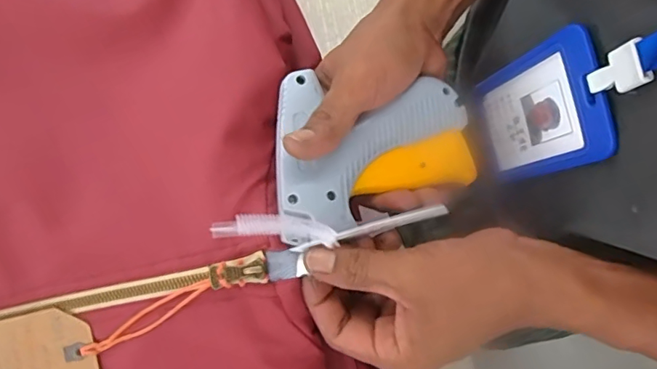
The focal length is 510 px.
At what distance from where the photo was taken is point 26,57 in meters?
0.328

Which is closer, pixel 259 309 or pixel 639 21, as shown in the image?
pixel 639 21

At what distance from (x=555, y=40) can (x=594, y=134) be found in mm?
54

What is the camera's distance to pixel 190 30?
32.9 centimetres

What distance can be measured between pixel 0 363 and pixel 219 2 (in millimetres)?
258

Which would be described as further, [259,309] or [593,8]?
[259,309]

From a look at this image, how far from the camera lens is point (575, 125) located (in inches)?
10.40

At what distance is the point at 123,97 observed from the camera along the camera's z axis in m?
0.317

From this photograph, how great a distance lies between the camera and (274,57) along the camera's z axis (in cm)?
32.1

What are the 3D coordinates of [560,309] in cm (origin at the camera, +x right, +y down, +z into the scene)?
(11.1, 6.0, 24.4)

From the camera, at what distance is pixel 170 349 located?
29.6 centimetres

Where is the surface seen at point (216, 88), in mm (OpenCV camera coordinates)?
(-69, -59, 314)

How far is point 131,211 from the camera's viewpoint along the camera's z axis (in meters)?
0.301

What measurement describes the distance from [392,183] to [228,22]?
150 mm

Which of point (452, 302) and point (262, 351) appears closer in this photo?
point (452, 302)

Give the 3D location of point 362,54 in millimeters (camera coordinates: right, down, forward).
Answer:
(18, -69, 272)

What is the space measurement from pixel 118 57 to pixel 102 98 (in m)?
0.030

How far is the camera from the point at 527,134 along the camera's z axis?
1.003 feet

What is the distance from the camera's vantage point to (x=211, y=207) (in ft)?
0.980

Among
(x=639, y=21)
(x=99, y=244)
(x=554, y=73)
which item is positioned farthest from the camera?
(x=99, y=244)

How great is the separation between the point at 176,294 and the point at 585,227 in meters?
0.226

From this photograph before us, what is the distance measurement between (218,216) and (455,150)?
14.6 centimetres

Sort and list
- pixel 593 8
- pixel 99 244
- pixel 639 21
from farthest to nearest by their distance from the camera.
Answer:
pixel 99 244, pixel 593 8, pixel 639 21
